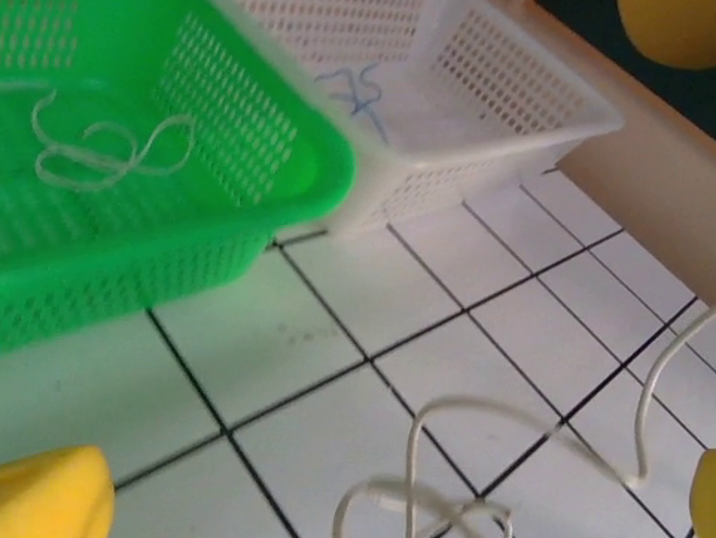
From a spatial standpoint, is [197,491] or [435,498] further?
[435,498]

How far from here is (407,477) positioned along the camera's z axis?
310 millimetres

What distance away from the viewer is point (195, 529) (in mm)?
256

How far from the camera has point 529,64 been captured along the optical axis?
0.58 m

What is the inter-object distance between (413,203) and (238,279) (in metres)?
0.14

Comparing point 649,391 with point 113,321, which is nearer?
point 113,321

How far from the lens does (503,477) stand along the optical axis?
13.17 inches

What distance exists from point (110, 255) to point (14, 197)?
0.525 ft

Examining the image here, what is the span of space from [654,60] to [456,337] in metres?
0.43

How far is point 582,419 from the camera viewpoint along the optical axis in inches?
15.41

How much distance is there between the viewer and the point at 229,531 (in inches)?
10.25

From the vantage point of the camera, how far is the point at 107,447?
266mm

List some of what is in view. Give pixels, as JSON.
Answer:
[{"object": "blue cable", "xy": [355, 100]}]

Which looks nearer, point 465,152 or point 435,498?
point 435,498

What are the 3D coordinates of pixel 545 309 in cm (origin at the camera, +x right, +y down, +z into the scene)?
(15.0, 3.2, 46.1)

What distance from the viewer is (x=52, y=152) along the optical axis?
1.189 feet

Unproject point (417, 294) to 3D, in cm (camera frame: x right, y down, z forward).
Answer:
(4.2, 1.8, 41.4)

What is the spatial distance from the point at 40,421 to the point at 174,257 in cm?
9.1
